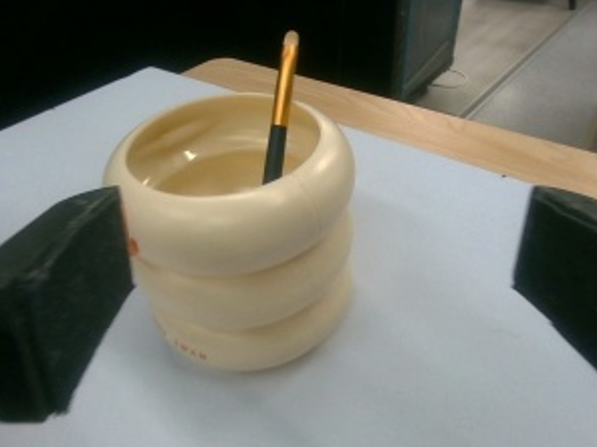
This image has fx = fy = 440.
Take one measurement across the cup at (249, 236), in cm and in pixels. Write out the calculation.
Real size ≈ 12.6 cm
Endpoints: (205, 98), (289, 359)
Apparent size = √((289 - 205)² + (359 - 98)²) = 274 px
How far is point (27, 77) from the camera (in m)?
1.011
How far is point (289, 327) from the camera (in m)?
0.189
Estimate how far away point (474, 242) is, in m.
0.261
